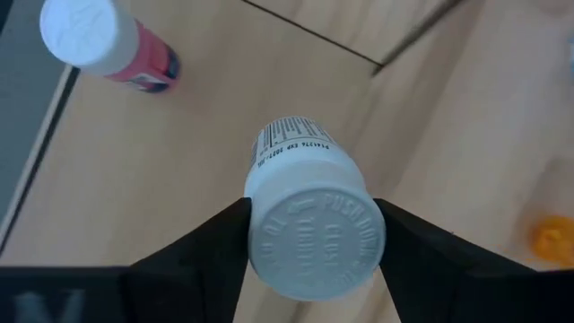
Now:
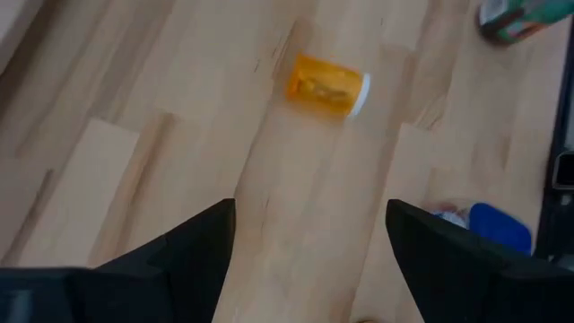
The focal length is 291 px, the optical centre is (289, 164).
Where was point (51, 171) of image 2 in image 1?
[303, 305]
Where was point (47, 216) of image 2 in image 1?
out of view
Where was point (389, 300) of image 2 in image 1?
out of view
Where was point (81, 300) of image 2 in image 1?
on the gripper
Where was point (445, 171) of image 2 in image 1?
out of view
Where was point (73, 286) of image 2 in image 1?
on the gripper
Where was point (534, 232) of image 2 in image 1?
out of view
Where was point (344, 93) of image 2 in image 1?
out of view
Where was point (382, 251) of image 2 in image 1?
out of view
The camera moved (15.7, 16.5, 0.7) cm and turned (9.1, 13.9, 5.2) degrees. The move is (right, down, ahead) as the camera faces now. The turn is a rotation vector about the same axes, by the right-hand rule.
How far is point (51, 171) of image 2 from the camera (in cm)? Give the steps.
In image 1: (303, 305)
Lens distortion: small
With the camera's turn undone = (303, 305) rotated by (-9.1, -13.9, -5.2) degrees = (246, 371)
Disparity in y = 371 - 171 = 200 px
Pixels from centre = 371 - 164 = 207 px
Depth = (focal length * move down - pixels from centre * move ahead) / disparity = (291 * 16.5 - 207 * 0.7) / 200 = (4801.5 - 144.9) / 200 = 4656.6 / 200 = 23.3 cm
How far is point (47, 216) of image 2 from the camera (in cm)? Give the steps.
In image 1: out of view, so can't triangulate
Estimated depth: about 22.8 cm
